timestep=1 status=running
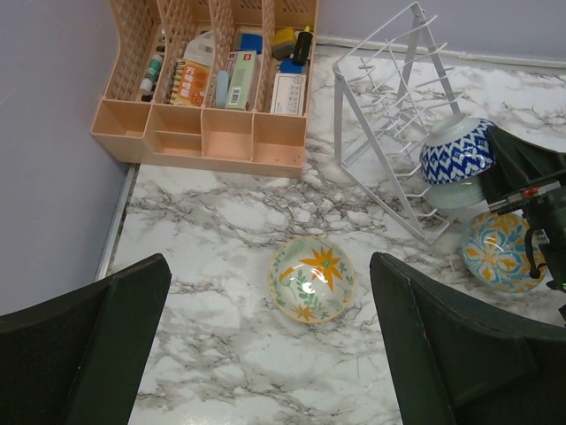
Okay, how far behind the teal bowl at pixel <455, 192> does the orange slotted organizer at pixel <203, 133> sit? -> ~9.5 centimetres
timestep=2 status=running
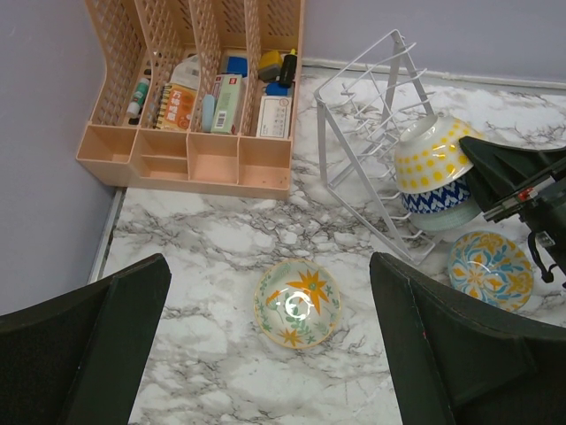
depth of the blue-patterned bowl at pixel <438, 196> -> ~44.3 centimetres
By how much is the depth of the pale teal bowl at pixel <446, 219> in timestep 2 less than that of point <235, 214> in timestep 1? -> 11.2 centimetres
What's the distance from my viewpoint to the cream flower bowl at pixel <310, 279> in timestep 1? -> ~52.5 centimetres
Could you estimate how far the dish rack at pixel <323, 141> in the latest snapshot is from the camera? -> ~48.8 centimetres
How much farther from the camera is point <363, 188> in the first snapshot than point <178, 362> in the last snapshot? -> 7.7 centimetres
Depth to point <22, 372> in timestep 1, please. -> ~6.8 centimetres
